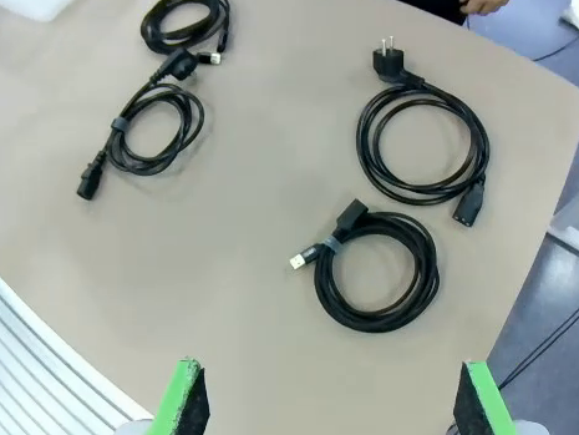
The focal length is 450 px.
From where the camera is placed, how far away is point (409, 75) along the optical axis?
0.497 metres

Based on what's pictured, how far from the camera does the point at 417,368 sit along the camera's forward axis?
1.344 ft

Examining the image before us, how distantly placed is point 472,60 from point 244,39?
299 millimetres

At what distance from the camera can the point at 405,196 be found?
0.471 m

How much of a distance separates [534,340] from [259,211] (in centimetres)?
110.6

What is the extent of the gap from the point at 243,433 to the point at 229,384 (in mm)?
52

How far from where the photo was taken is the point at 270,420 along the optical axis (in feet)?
1.357

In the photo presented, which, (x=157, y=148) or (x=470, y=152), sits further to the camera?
(x=157, y=148)

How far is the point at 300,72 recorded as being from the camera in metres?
0.544

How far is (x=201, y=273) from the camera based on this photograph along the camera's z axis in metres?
0.475

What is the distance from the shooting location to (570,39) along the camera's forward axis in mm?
1537

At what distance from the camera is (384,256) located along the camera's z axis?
452 millimetres

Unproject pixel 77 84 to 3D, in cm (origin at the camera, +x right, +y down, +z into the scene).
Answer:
(-31.6, -20.2, 60.4)

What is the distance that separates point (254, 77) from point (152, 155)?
159 millimetres

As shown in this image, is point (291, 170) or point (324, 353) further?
point (291, 170)

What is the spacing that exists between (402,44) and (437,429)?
0.456m

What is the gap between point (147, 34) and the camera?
1.965 ft

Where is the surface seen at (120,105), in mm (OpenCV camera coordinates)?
(-230, -154, 573)

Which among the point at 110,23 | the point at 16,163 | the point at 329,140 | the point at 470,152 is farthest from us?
the point at 110,23

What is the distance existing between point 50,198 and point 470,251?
1.701 feet

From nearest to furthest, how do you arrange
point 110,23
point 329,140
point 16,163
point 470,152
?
point 470,152
point 329,140
point 16,163
point 110,23

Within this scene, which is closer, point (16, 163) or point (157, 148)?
point (157, 148)

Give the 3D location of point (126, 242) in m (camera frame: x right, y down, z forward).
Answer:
(-0.190, 0.026, 0.502)
